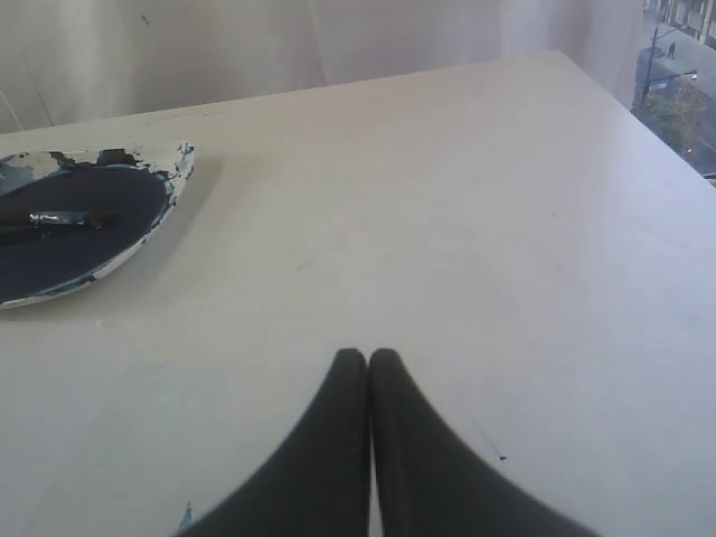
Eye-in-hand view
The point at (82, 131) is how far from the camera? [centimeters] I'd estimate 70.6 cm.
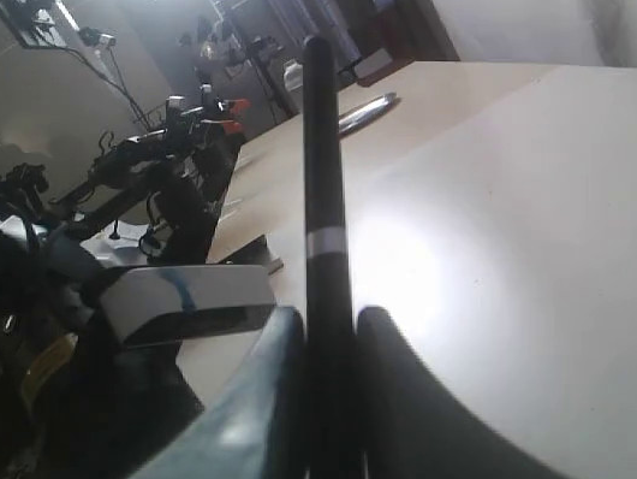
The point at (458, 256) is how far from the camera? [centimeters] I'd estimate 55.8 cm.
